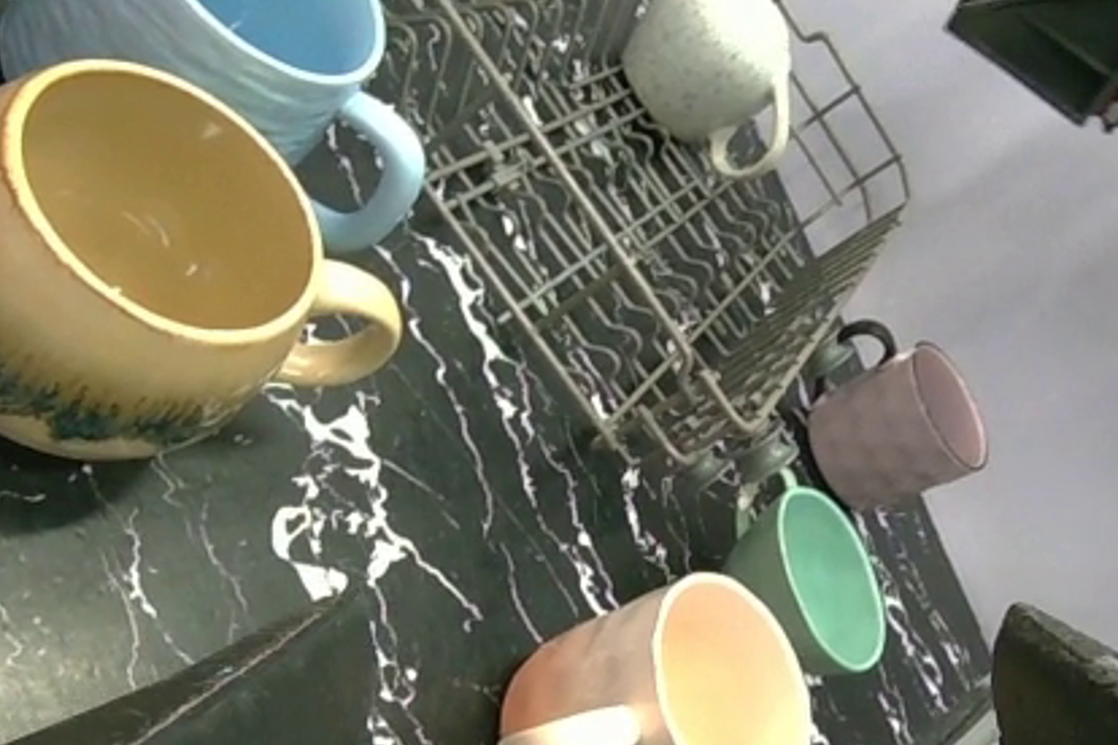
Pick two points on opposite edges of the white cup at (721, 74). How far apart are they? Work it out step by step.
Physical span ~ 10.1 cm
Edges: (665, 130), (782, 14)
Span in the image = sqrt((782 - 665)**2 + (130 - 14)**2) = 165 px
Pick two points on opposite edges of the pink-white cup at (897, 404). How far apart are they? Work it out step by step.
Physical span ~ 11.2 cm
Edges: (809, 444), (959, 377)
Span in the image = sqrt((959 - 809)**2 + (444 - 377)**2) = 164 px
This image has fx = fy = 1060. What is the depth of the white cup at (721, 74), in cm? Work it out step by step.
Depth = focal length * physical span / span in the image = 1060 * 10.1 / 165 = 64.9 cm
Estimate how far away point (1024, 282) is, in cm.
77.5
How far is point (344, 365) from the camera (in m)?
0.35
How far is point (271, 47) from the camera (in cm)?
38.2
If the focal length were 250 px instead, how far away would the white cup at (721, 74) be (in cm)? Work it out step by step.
Depth = focal length * physical span / span in the image = 250 * 10.1 / 165 = 15.3 cm
